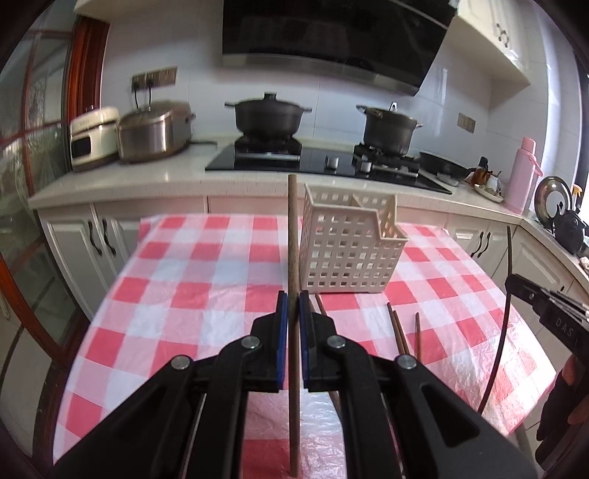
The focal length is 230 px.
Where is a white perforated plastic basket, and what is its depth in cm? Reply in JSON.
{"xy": [349, 251], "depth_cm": 30.0}
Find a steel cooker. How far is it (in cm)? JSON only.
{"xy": [155, 131], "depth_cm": 57.5}
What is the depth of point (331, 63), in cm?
72.5
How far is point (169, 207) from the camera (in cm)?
51.2
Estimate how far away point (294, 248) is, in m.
0.151
